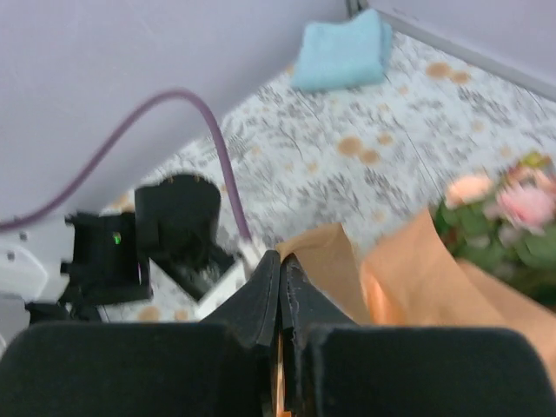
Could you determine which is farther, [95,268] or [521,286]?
[521,286]

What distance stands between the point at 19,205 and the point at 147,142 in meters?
0.246

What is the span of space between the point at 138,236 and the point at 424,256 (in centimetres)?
24.9

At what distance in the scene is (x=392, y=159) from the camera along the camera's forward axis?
0.556m

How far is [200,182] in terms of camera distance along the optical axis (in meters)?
0.320

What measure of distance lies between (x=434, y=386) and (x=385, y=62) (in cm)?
68.7

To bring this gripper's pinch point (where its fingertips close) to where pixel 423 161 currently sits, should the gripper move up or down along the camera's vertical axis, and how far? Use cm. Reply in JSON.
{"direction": "up", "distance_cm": 8.8}

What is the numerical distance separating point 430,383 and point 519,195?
433 mm

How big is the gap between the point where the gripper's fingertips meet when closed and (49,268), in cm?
24.2

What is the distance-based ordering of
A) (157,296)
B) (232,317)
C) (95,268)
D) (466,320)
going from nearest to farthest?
(232,317) < (466,320) < (95,268) < (157,296)

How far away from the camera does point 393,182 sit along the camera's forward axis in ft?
1.763

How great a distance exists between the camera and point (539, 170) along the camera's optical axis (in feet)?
1.381

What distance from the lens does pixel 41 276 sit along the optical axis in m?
0.301

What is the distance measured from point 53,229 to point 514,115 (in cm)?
58.6

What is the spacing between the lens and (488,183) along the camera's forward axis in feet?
1.417

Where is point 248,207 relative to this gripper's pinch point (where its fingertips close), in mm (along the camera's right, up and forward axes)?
(-48, 22, 446)

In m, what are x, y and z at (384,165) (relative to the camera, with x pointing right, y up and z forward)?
(0.158, 0.064, 0.555)

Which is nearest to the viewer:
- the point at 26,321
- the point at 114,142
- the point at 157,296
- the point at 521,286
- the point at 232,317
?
the point at 232,317

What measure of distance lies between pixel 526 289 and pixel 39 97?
696 mm

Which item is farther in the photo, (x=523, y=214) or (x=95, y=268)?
(x=523, y=214)

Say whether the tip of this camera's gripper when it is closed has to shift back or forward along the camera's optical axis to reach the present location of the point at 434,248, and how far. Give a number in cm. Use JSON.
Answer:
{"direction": "forward", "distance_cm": 17.5}

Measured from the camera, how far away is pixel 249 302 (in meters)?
0.091

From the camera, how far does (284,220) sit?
0.563m

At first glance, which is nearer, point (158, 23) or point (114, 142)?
point (158, 23)

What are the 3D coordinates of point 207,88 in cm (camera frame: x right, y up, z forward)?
(-13.6, 23.1, 72.5)

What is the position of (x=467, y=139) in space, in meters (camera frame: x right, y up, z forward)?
(0.272, 0.099, 0.533)

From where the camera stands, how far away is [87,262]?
32.0 centimetres
